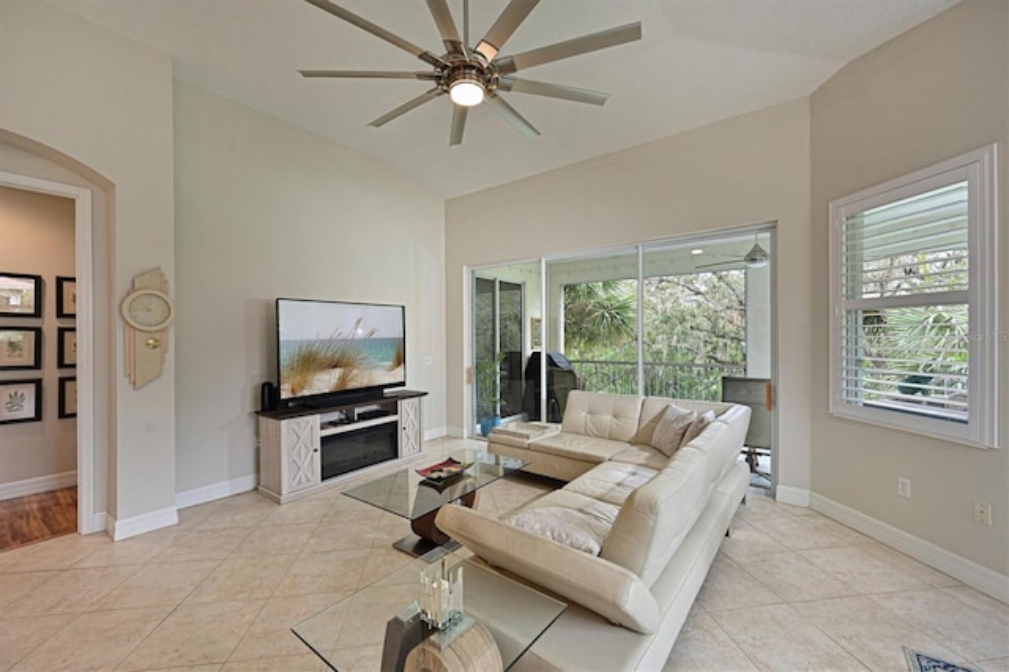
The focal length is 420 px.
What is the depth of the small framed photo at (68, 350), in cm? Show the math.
Opposite edges: (67, 327), (67, 368)
Physical size ≈ 38.2 cm
Size in the image = 368 - 327 = 41 px
Distance = focal length · physical size / size in the image = 420 · 38.2 / 41 = 391.3 cm
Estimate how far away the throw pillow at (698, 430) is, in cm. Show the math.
Opposite edges: (680, 445), (714, 411)
Physical size ≈ 36.3 cm
Size in the image = √((714 - 680)² + (445 - 411)²) = 48 px
Distance = focal length · physical size / size in the image = 420 · 36.3 / 48 = 317.6 cm
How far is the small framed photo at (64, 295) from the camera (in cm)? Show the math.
Opposite edges: (66, 276), (66, 318)
Physical size ≈ 38.3 cm
Size in the image = 318 - 276 = 42 px
Distance = focal length · physical size / size in the image = 420 · 38.3 / 42 = 383.0 cm
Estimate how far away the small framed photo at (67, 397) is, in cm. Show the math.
Opposite edges: (67, 376), (67, 418)
Physical size ≈ 38.8 cm
Size in the image = 418 - 376 = 42 px
Distance = focal length · physical size / size in the image = 420 · 38.8 / 42 = 388.0 cm
